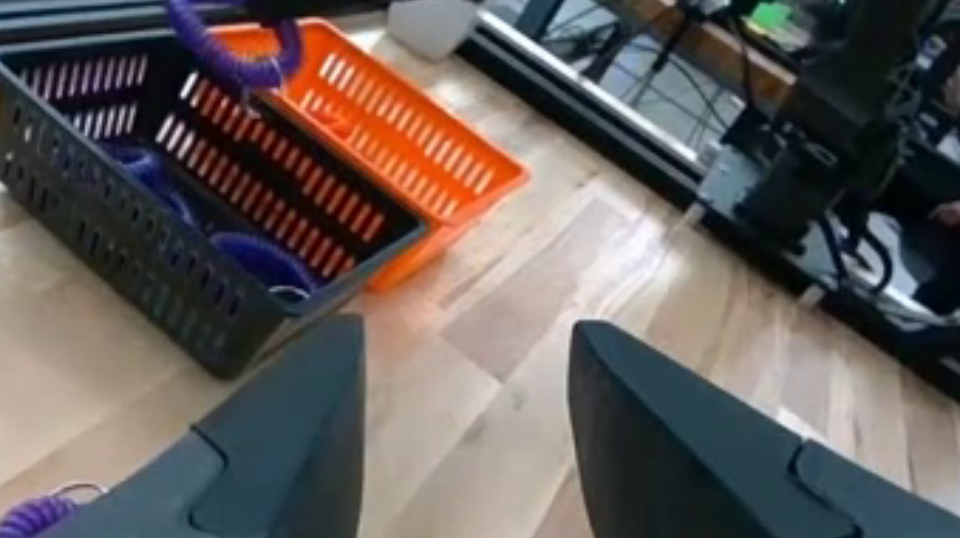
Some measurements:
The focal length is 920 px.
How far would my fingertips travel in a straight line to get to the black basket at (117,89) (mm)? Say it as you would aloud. Three hundred thirty-three millimetres.
